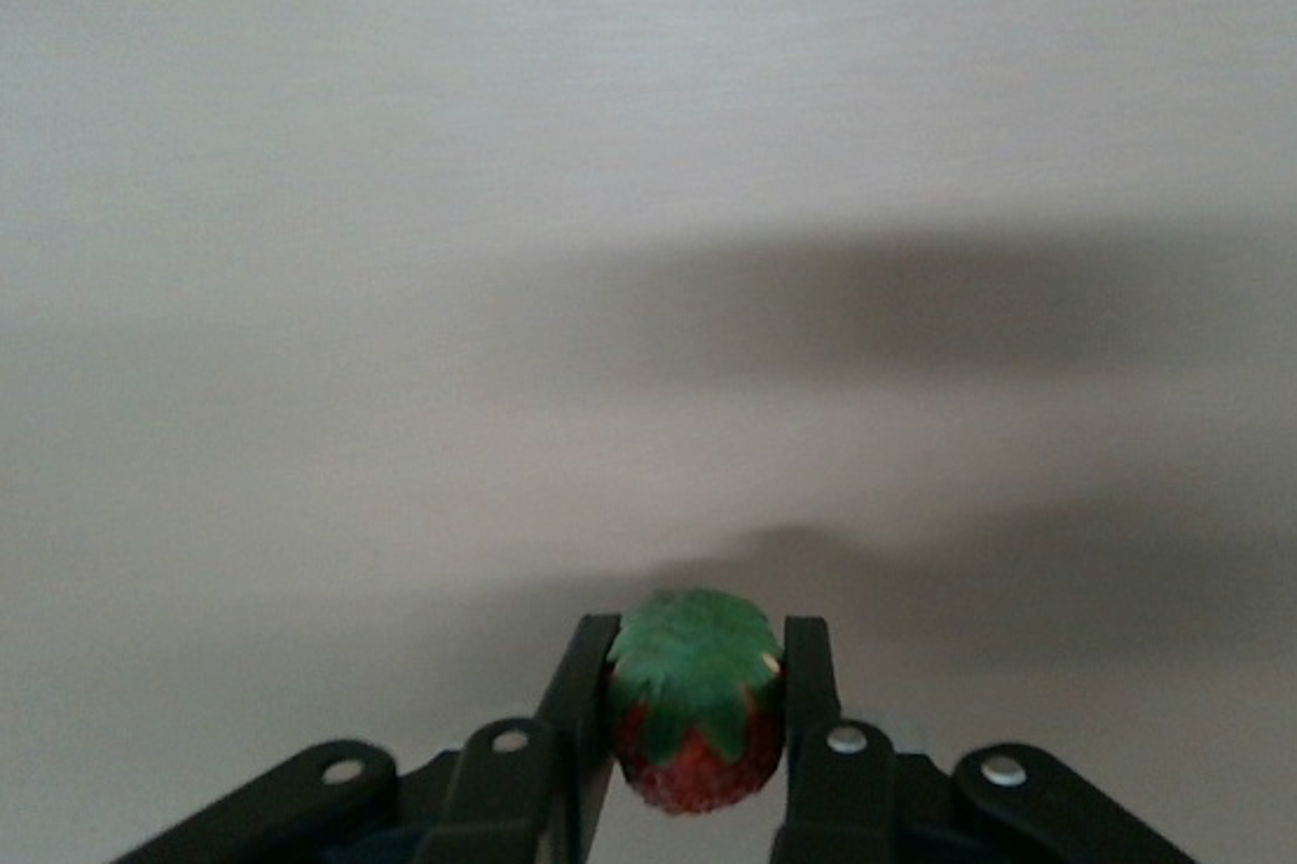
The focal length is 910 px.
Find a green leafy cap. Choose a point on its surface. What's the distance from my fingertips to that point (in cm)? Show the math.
Where the fingertips would meet: at (699, 669), depth ≈ 16.4 cm
Green leafy cap: at (694, 654), depth ≈ 13.3 cm
Ahead = object depth − fingertip depth = 13.3 − 16.4 = -3.1 cm
Right of the fingertips ≈ 0.1 cm
Down from the fingertips ≈ -1.4 cm
Distance = √(ahead² + right² + down²) = √((-3.1)² + 0.1² + (-1.4)²) = 3.4 cm
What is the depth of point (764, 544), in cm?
18.0
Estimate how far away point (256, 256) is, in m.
0.176
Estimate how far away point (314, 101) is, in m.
0.169
